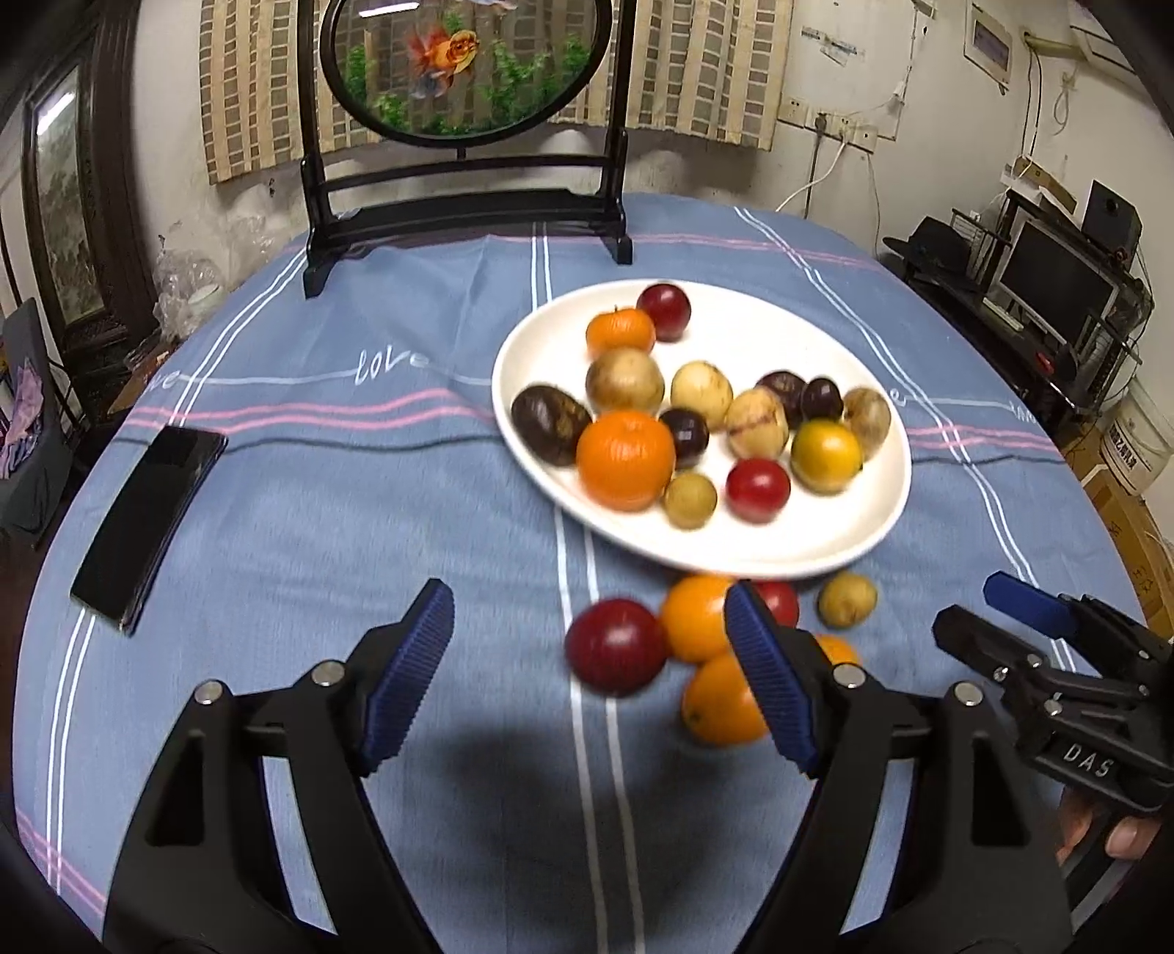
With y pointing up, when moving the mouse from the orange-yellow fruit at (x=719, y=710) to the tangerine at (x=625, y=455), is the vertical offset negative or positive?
positive
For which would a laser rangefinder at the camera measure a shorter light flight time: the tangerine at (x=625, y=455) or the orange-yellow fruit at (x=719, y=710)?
the orange-yellow fruit
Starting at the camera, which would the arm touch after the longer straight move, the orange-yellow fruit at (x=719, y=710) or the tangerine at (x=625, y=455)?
the tangerine
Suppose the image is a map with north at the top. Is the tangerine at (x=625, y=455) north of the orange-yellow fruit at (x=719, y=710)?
yes
